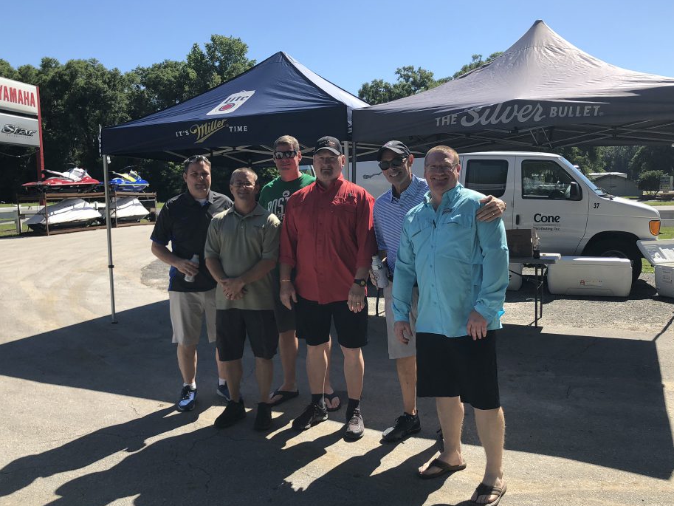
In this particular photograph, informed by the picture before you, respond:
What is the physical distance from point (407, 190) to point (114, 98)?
43297mm

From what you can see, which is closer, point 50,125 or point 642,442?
point 642,442

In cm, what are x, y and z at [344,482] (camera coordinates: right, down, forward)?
(4, 132, 312)

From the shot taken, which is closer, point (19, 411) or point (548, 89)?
point (19, 411)

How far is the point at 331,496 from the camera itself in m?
2.97

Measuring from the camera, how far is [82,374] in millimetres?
5117

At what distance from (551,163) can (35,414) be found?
26.2 feet

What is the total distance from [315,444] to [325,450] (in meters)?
0.11

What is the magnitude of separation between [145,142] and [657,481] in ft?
19.0

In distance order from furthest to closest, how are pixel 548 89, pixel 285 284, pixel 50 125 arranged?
pixel 50 125, pixel 548 89, pixel 285 284

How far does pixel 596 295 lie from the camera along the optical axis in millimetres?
8073

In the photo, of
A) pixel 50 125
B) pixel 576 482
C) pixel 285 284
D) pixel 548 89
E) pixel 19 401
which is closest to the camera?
pixel 576 482

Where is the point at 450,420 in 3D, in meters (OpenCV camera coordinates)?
(0.65, 0.95, 3.09)

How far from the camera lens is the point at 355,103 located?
6.74 meters

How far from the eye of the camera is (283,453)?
11.4 feet

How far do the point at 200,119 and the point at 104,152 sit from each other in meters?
1.34

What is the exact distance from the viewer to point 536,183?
901cm

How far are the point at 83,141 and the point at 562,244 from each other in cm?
4159

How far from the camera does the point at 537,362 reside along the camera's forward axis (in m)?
5.26

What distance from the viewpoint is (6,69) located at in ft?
136

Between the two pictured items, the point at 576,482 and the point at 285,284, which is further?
the point at 285,284

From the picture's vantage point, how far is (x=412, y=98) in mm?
6020

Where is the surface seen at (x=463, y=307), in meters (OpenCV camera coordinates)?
(0.64, 0.28, 2.76)
